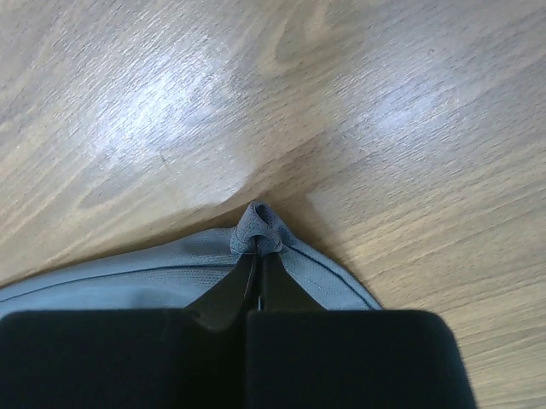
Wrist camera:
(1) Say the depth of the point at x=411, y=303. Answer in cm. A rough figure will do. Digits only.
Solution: 20
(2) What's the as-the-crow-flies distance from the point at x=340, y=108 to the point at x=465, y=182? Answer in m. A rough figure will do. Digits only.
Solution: 0.07
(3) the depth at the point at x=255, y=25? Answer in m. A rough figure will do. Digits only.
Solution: 0.13
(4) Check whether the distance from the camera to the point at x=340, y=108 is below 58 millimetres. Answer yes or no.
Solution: No.
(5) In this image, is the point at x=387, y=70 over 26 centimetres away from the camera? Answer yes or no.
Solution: No.
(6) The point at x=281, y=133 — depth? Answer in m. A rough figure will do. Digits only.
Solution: 0.15
